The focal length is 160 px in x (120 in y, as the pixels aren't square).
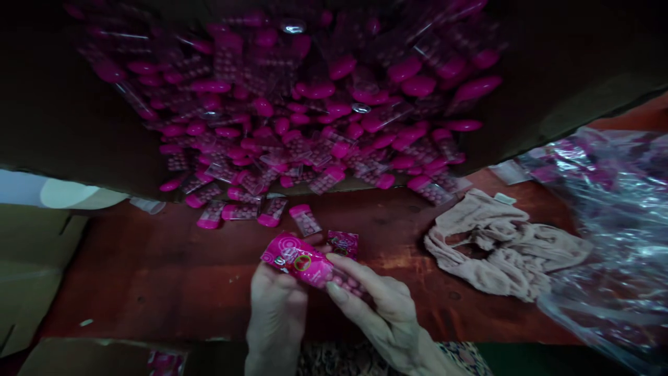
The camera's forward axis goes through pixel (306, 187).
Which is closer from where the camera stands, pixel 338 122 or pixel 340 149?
pixel 340 149

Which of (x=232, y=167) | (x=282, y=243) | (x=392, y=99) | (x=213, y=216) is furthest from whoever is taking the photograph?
(x=232, y=167)

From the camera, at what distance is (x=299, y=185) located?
1.051ft

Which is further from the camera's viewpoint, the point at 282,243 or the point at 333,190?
the point at 333,190

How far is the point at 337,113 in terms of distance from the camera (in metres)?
0.272

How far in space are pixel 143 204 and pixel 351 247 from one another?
1.434 feet

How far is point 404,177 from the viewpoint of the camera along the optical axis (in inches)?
11.95

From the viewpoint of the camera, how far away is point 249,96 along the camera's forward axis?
10.71 inches

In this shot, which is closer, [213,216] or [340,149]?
[340,149]

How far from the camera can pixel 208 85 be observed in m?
0.248

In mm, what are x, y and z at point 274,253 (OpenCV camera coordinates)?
(-33, 91, 170)

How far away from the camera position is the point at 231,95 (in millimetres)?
278

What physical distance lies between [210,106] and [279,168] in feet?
0.514

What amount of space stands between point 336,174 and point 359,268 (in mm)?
188

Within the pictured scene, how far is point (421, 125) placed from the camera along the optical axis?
25.5 centimetres

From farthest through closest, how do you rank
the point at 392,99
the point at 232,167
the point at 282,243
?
the point at 232,167 → the point at 392,99 → the point at 282,243

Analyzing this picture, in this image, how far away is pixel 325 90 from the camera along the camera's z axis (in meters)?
0.254

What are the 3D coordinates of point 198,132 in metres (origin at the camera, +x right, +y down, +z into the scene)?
(-0.184, -0.122, 0.279)

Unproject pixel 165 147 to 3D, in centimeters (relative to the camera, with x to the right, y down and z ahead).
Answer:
(-27.2, -10.0, 31.8)

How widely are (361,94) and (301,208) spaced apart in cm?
24.9

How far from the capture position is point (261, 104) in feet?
0.858

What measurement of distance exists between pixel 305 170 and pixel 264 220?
0.482ft

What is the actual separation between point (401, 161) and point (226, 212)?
338 mm
